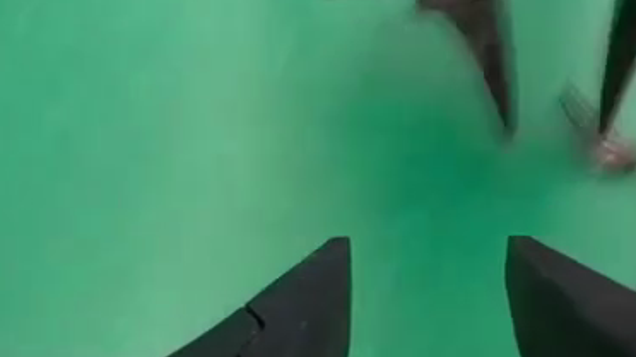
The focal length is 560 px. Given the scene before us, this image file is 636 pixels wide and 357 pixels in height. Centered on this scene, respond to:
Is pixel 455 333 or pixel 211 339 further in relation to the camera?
pixel 455 333

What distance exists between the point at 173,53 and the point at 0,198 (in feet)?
0.342

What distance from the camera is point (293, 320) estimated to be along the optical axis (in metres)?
0.072

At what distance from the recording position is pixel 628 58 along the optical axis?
208mm

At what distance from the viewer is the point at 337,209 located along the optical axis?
0.249m

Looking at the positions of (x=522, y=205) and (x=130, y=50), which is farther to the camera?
(x=130, y=50)

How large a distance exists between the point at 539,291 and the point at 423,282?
148mm

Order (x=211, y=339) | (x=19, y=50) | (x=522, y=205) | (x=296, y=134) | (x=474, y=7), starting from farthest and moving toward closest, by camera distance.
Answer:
(x=19, y=50), (x=296, y=134), (x=522, y=205), (x=474, y=7), (x=211, y=339)

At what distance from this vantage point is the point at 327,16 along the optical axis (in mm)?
310

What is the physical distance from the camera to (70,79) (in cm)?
28.6

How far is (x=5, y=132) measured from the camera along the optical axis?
0.269 meters

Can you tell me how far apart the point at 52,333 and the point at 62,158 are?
0.081 metres

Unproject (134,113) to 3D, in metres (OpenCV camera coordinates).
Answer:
(-0.087, -0.031, 0.275)

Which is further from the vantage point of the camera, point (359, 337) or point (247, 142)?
point (247, 142)

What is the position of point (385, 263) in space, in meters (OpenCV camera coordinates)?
(0.029, 0.036, 0.235)

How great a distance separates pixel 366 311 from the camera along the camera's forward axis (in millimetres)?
224

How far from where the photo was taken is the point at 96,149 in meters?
0.264

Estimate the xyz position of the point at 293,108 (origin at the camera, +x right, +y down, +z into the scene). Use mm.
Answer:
(-12, -35, 278)

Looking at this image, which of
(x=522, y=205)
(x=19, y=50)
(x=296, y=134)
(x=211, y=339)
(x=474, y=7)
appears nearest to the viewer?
(x=211, y=339)

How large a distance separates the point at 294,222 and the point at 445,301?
72mm

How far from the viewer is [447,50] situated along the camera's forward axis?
11.76 inches

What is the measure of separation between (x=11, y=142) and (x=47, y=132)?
1.5cm

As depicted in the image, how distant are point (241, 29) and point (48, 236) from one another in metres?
0.140
